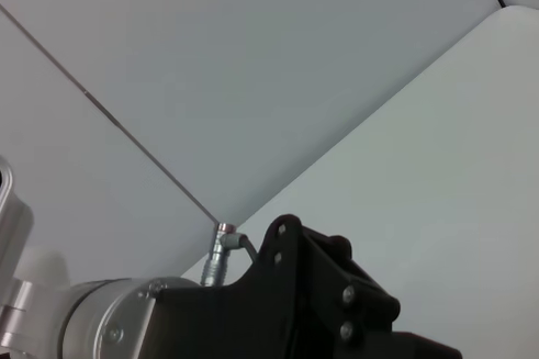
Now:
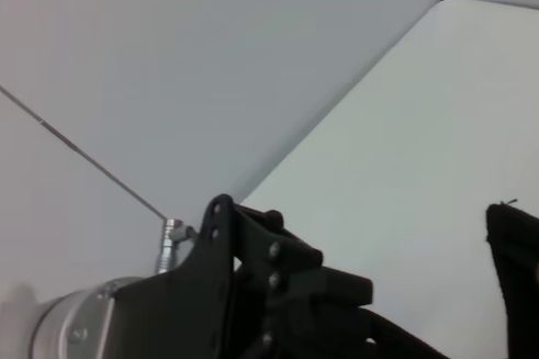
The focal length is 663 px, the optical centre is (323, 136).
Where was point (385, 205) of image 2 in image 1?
[427, 214]
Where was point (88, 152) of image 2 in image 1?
[131, 129]
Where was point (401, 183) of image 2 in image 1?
[445, 193]
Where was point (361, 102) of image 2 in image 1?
[410, 105]
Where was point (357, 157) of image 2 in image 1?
[401, 161]
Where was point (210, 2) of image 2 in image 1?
out of view
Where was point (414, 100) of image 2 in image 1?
[466, 108]
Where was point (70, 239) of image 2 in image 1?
[105, 215]
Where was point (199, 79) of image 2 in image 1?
[247, 66]
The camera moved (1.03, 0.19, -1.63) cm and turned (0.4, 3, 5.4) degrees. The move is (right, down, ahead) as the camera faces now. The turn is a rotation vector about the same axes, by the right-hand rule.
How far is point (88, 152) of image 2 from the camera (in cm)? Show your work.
Match in image 1: (131, 129)
Lens distortion: small
Corrected for the turn = (131, 129) rotated by (-0.4, -3, -5.4) degrees = (93, 154)
Parallax in x = 93 - 88 = 5 px, too small to triangulate
Depth: about 69.2 cm
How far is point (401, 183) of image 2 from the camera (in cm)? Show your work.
Match in image 1: (445, 193)
Lens distortion: small
Corrected for the turn = (445, 193) rotated by (-0.4, -3, -5.4) degrees = (415, 187)
Parallax in x = 415 - 401 = 14 px
Pixels from centre = 415 - 323 = 92 px
Depth = (focal length * move right - pixels from centre * move ahead) / parallax = (663 * 1.03 - 92 * (-1.63)) / 14 = (682.89 - (-149.96)) / 14 = 832.85 / 14 = 59.5 cm
